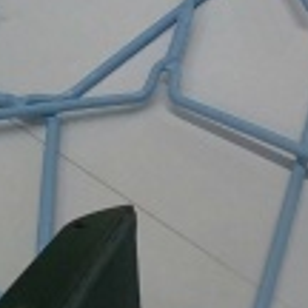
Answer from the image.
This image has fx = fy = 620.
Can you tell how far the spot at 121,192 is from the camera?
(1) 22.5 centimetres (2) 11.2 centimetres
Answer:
(1) 22.5 centimetres
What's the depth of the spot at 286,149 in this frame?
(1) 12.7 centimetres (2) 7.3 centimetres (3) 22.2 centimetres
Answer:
(3) 22.2 centimetres
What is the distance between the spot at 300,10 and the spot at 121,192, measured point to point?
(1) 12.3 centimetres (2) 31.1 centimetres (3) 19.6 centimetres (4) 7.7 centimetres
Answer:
(1) 12.3 centimetres
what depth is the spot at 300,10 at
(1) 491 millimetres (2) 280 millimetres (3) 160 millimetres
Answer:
(2) 280 millimetres
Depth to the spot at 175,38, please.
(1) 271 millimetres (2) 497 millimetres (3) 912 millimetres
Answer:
(1) 271 millimetres
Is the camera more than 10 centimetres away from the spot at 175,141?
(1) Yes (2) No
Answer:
(1) Yes
